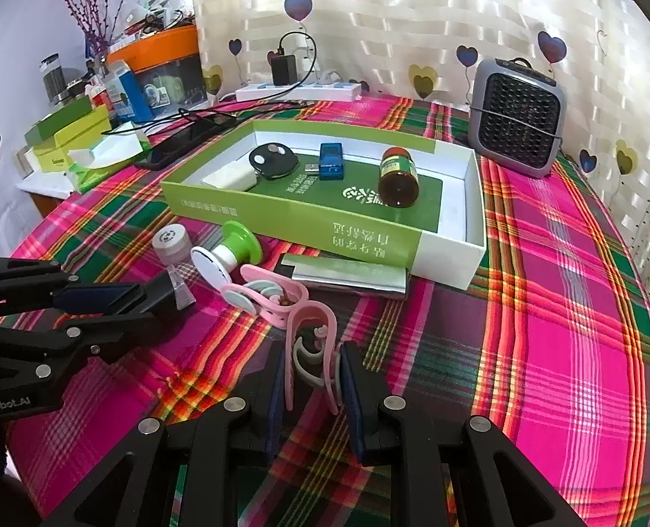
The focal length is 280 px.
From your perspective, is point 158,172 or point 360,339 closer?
point 360,339

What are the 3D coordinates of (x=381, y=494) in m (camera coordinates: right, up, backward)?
(0.025, -0.095, -0.087)

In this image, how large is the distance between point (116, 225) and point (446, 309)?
0.966ft

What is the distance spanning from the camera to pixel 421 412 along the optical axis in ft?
0.235

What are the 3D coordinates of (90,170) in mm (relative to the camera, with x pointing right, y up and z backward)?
(-329, 139, -285)

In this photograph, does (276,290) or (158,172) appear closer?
(276,290)

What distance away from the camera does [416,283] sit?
0.544ft

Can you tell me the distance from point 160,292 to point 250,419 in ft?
0.301

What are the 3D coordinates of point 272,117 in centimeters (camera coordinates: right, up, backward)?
(-7.8, 22.9, -39.6)

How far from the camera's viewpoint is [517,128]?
0.242 meters

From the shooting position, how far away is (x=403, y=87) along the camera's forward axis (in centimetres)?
48.9

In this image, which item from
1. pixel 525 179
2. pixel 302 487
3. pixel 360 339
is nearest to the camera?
pixel 302 487

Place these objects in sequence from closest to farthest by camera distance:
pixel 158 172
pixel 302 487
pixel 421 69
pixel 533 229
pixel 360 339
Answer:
pixel 302 487 < pixel 360 339 < pixel 533 229 < pixel 158 172 < pixel 421 69

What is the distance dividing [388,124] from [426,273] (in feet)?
0.962

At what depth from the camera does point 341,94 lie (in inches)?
17.72

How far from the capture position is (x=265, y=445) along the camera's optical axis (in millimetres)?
65

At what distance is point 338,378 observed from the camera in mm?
107

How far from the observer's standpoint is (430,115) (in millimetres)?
420

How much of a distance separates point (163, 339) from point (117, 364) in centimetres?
3.6

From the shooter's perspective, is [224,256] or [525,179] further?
[525,179]

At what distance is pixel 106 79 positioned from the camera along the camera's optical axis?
430 mm

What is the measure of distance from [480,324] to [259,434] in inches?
5.19

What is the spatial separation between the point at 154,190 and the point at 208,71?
16.61 inches
